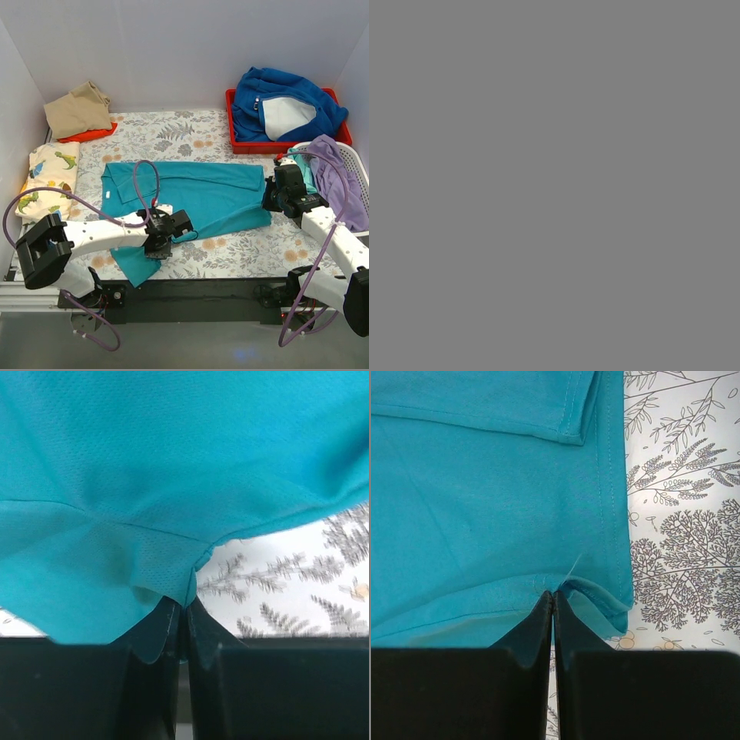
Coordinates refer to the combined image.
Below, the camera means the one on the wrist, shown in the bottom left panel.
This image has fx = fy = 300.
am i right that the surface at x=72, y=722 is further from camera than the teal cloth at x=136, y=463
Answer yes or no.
No
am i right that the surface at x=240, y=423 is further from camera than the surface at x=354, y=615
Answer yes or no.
No
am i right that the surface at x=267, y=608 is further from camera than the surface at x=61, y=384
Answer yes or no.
Yes
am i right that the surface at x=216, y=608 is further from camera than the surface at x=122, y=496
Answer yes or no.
Yes
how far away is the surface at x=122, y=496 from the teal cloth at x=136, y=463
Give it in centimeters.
1.7 centimeters
